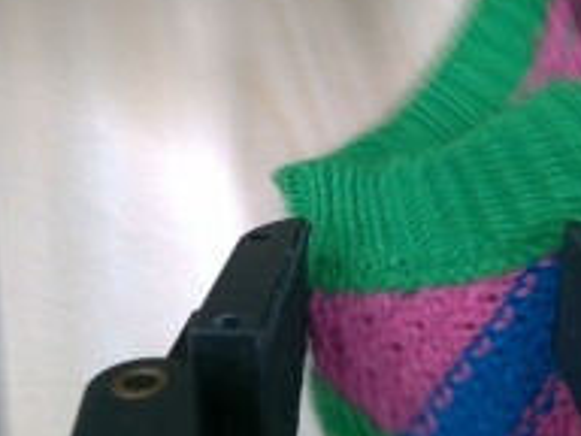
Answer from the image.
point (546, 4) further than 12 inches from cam no
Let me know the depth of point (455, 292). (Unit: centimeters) 9.7 centimeters
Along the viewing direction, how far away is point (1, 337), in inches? 6.0 inches
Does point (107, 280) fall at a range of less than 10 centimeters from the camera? no
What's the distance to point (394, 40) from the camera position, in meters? 0.153 meters
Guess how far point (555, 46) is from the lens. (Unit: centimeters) 12.1 centimeters
